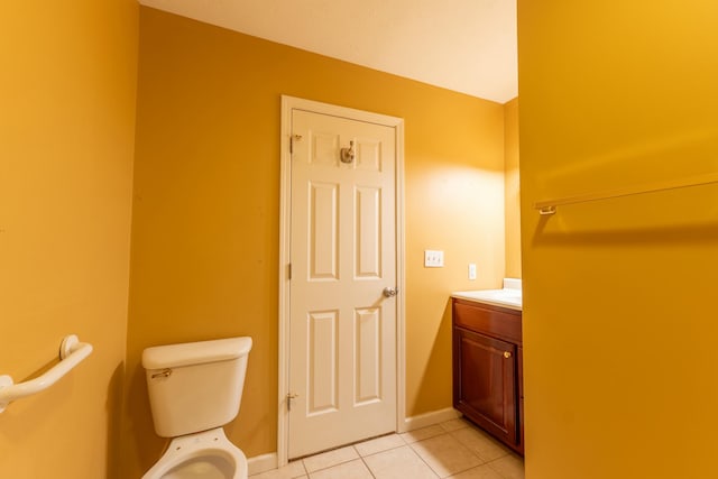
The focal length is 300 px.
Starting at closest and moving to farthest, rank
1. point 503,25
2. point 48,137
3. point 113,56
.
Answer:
point 48,137 < point 113,56 < point 503,25

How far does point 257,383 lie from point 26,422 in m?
0.99

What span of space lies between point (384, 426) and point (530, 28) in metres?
2.18

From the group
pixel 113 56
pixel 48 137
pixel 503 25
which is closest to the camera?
pixel 48 137

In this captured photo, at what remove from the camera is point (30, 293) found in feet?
2.52

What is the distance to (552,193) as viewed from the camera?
1.03 m

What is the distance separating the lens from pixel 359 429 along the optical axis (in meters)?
1.85

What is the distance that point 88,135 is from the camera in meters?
1.02

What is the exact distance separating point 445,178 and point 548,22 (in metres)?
1.19

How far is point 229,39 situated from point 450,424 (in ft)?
9.07

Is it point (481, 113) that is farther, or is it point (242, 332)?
point (481, 113)

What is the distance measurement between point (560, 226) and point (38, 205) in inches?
59.9

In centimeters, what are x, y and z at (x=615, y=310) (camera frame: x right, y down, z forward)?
(73, 20, 85)

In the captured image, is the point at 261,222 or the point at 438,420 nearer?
the point at 261,222

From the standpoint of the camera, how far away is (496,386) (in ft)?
5.86

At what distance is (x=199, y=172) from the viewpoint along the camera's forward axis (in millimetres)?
1574

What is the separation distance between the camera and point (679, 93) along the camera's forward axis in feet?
2.43

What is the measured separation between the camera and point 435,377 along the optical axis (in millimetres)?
2105

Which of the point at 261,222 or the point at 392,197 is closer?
the point at 261,222

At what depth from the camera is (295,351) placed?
5.63ft

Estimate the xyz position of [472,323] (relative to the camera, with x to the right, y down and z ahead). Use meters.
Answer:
(0.75, 0.55, 1.98)

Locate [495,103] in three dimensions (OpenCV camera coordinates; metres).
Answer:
(1.09, -1.09, 2.41)

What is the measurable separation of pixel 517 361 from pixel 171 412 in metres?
1.71
